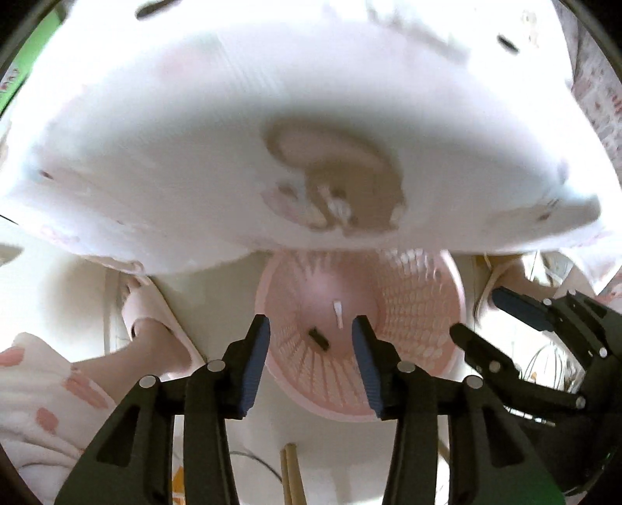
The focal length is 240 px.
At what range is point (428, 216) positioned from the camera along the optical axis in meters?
0.09

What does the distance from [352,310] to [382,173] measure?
415mm

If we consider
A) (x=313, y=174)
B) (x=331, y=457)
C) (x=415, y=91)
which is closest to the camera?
(x=415, y=91)

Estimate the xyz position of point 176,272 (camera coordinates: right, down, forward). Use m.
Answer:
(-0.177, 0.017, 0.282)

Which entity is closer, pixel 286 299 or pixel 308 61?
pixel 308 61

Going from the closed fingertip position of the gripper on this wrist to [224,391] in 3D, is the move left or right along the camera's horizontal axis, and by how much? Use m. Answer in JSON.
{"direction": "left", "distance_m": 0.029}

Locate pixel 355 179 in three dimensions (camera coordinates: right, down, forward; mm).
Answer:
(14, -24, 67)

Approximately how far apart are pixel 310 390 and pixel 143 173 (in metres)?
0.26

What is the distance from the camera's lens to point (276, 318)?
287 millimetres

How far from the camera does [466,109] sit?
0.05m

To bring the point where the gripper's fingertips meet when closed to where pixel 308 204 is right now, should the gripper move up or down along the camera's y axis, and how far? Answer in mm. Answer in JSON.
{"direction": "up", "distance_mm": 56}

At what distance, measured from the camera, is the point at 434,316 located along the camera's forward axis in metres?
0.29

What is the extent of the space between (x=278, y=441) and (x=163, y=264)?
420 millimetres

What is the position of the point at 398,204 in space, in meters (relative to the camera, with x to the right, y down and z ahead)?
(0.034, -0.021, 0.084)

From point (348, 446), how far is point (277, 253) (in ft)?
1.48

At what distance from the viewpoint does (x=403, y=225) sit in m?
0.11

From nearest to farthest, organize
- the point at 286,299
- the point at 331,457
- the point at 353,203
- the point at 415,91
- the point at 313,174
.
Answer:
1. the point at 415,91
2. the point at 313,174
3. the point at 353,203
4. the point at 286,299
5. the point at 331,457

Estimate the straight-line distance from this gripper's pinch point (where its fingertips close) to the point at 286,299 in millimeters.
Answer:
217

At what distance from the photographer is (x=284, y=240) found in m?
0.15

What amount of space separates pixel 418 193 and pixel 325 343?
409 mm

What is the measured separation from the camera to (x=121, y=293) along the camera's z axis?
0.41 metres

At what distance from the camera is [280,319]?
30.9 cm

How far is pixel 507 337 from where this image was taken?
0.45m

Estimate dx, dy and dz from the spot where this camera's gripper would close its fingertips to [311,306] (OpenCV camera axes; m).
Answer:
(0.004, 0.055, 0.318)

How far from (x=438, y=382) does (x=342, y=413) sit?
0.19m

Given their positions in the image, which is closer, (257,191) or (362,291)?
(257,191)

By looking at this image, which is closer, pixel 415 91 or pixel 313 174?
pixel 415 91
